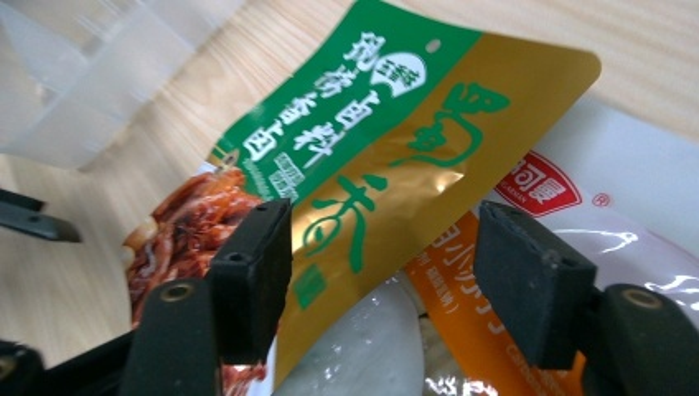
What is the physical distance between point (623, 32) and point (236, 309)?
0.207 meters

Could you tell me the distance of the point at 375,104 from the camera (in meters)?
0.177

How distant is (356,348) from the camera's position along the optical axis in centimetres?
13.2

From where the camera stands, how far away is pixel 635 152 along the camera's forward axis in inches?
4.59

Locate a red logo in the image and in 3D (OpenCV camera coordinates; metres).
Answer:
(541, 187), at (0.072, -0.004, 0.134)

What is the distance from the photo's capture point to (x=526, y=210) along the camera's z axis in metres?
0.133

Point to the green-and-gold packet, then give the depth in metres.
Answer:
[388,141], 0.157 metres

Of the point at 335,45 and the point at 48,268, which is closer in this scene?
the point at 335,45

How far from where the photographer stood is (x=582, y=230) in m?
0.117

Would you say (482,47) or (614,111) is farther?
(482,47)

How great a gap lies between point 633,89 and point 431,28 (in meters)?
0.096

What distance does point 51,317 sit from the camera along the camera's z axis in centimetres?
23.9

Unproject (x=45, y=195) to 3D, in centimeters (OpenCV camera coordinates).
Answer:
(-24.2, -0.2, 28.3)

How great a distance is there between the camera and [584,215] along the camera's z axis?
11.9 cm

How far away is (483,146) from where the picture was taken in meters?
0.133

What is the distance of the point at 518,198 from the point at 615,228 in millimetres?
34

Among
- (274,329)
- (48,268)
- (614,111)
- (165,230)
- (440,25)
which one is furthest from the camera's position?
(48,268)

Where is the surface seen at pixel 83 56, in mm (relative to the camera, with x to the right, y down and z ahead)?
(-241, -128, 322)

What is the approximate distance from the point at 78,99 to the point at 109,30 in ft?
0.435
